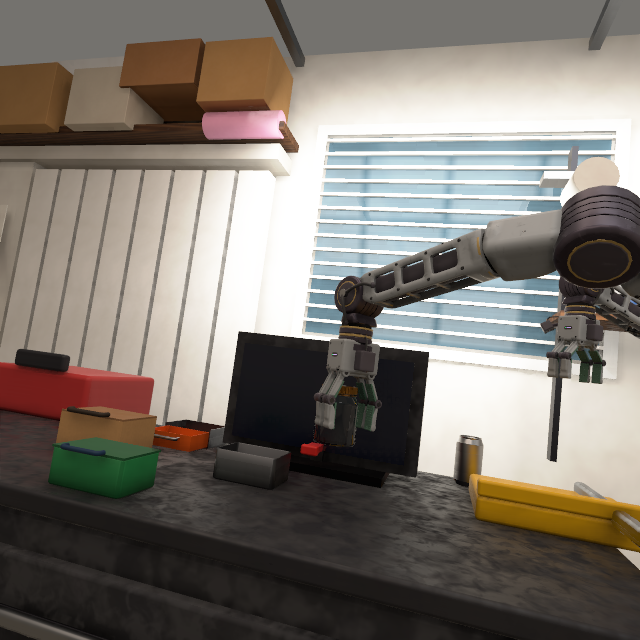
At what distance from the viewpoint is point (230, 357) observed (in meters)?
2.801

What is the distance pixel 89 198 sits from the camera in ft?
10.627

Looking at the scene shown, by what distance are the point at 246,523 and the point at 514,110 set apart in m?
2.926

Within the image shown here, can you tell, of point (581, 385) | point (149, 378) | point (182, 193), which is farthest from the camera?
point (182, 193)

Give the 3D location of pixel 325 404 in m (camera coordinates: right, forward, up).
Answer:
(0.010, 0.812, -0.149)

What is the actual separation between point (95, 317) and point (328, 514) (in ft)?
9.138

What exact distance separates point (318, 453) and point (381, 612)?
560 millimetres

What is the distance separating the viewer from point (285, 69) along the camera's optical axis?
2981 millimetres

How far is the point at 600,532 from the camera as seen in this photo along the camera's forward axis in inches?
31.58

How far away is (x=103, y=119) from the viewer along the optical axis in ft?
9.868

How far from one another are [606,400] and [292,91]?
2.752 meters

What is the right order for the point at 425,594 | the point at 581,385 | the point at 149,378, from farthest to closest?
the point at 581,385 > the point at 149,378 > the point at 425,594

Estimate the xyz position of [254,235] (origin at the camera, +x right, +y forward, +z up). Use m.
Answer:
(-0.408, 2.871, 0.526)

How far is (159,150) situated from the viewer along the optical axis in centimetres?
311.7

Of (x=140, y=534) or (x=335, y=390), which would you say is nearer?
(x=140, y=534)

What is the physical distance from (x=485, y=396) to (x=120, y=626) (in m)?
2.325

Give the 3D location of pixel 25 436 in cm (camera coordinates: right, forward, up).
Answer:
(-68.8, 107.8, -27.2)

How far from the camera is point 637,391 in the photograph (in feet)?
7.975

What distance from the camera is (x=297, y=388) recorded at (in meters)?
1.160

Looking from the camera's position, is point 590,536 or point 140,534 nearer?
point 140,534

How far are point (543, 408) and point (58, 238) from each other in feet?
10.945

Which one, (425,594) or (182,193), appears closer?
(425,594)

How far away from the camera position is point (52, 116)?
10.345 feet
